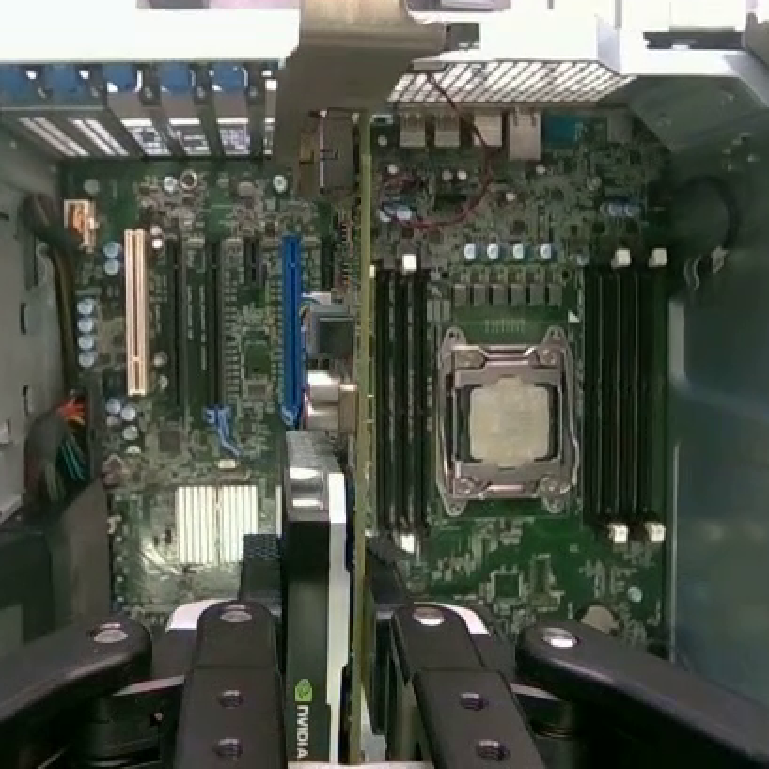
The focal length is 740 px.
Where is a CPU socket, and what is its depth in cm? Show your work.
Pixel: (504, 393)
Edge pixels: (508, 345), (508, 497)
Span in the image = 497 − 345 = 152 px
Real span ≈ 8.3 cm
Depth = focal length × real span ÷ span in the image = 740 × 8.3 ÷ 152 = 40.4 cm
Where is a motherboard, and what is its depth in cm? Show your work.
Pixel: (517, 497)
Edge pixels: (81, 378), (664, 378)
Span in the image = 664 − 81 = 583 px
Real span ≈ 31.6 cm
Depth = focal length × real span ÷ span in the image = 740 × 31.6 ÷ 583 = 40.1 cm
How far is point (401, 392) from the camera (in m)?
0.398
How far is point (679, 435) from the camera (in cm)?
39.8
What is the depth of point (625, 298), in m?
0.401
